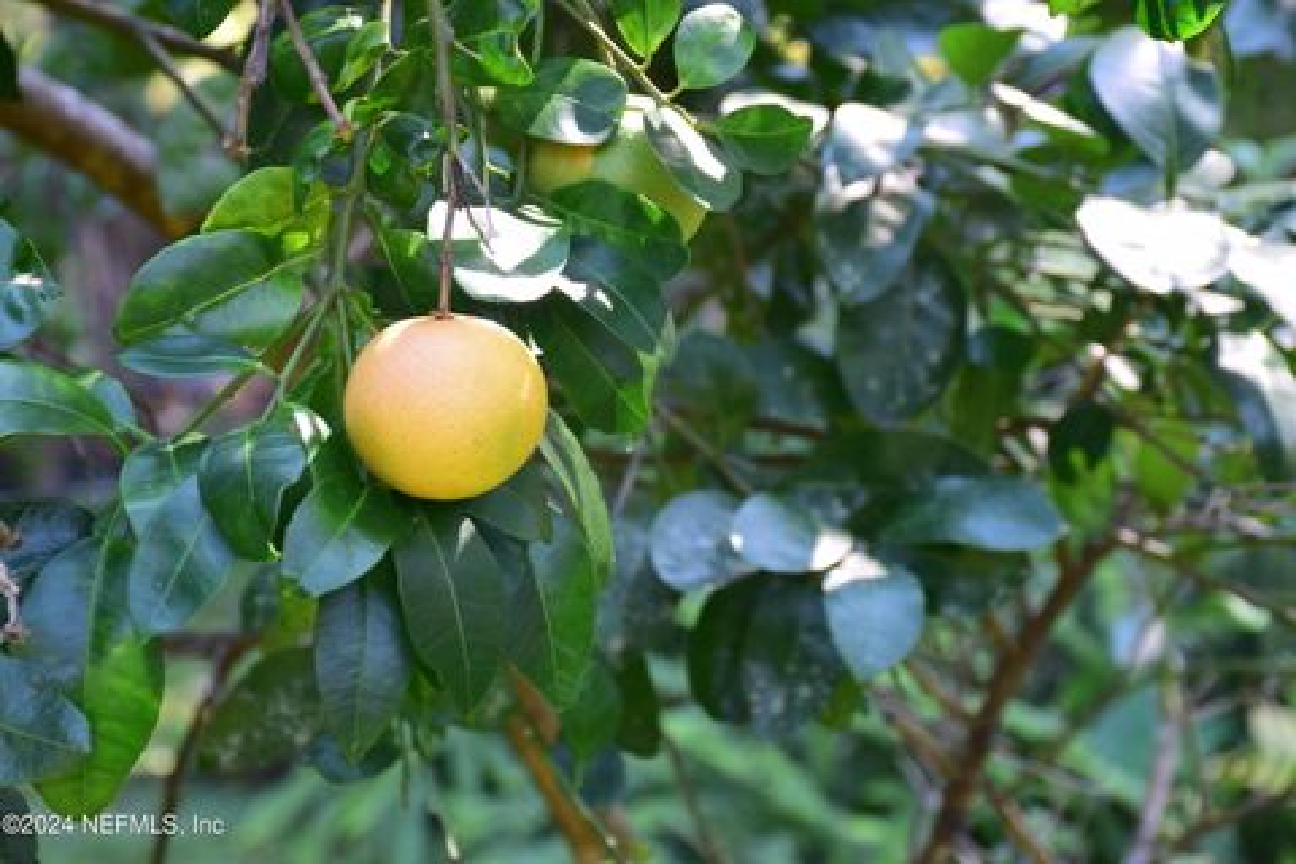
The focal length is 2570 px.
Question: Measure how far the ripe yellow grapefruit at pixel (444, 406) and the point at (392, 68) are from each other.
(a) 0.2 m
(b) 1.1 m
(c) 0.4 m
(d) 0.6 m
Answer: (a) 0.2 m

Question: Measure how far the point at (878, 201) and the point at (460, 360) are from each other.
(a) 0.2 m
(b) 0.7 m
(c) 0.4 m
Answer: (b) 0.7 m

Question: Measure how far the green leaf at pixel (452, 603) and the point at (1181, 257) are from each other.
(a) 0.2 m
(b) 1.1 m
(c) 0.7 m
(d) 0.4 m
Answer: (c) 0.7 m

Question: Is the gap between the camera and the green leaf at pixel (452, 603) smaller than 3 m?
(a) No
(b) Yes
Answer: (b) Yes

